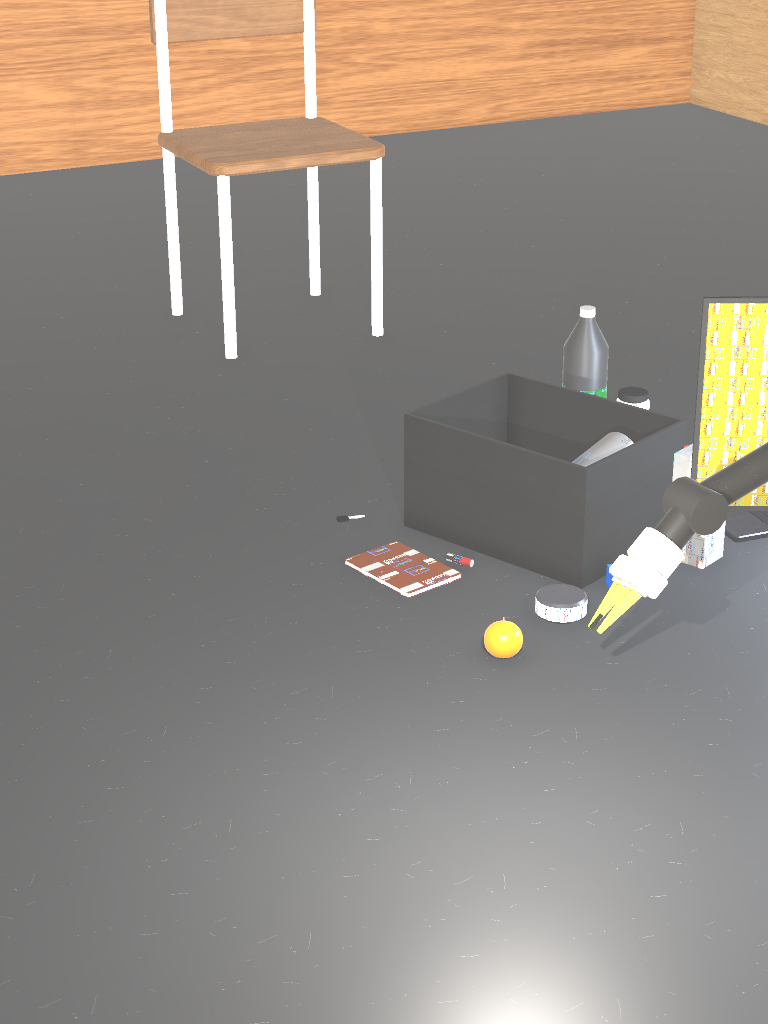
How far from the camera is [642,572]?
2.558m

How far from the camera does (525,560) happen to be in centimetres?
301.9

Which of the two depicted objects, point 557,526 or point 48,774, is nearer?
point 48,774

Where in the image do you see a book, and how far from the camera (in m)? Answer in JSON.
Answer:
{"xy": [403, 569], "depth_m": 3.006}

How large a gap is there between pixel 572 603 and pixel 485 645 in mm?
190

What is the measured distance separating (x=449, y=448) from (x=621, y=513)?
1.058ft

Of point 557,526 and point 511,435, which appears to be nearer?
point 557,526

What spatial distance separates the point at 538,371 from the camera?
3.976 m

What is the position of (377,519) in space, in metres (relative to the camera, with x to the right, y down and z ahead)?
(-0.012, 0.014, 3.224)

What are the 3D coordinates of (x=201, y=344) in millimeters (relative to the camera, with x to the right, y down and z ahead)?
(-438, -402, 4174)

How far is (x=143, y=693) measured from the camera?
2.638 metres

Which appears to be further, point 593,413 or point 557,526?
point 593,413

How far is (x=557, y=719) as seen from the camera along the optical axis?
2558 millimetres

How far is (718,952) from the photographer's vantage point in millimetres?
2063

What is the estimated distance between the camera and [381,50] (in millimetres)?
6269

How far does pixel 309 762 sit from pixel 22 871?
43.9 centimetres

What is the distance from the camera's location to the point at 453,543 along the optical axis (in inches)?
123.00

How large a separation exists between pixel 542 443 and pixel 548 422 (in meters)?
0.047
